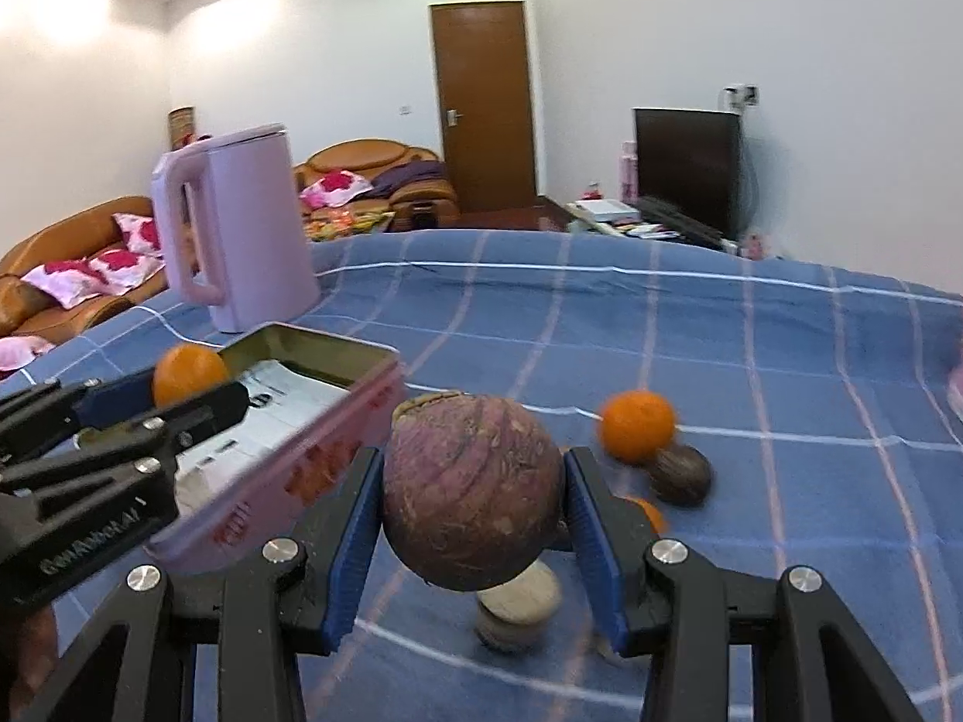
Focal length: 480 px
Query: If a text caption were centered exactly between the pink kettle and the round purple-brown fruit at [471, 471], on which side of the caption would the round purple-brown fruit at [471, 471] be: right or left?
Result: right
Query: If this photo were flipped horizontally, left to right, would the round purple-brown fruit at [471, 471] be on the right or left side of the pink kettle?
Result: left
